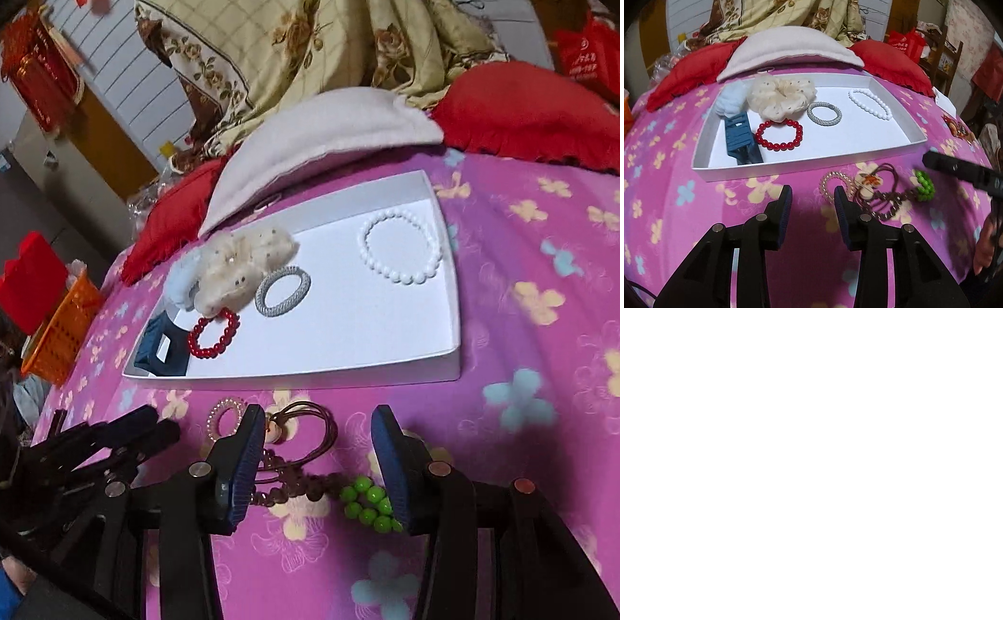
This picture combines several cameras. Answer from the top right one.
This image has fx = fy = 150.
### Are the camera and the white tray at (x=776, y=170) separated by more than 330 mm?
nope

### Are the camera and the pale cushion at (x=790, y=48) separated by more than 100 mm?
yep

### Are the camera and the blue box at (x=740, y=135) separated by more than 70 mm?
yep

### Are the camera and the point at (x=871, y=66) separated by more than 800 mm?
nope

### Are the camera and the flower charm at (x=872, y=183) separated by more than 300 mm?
nope

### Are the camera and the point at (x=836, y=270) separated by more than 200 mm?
nope

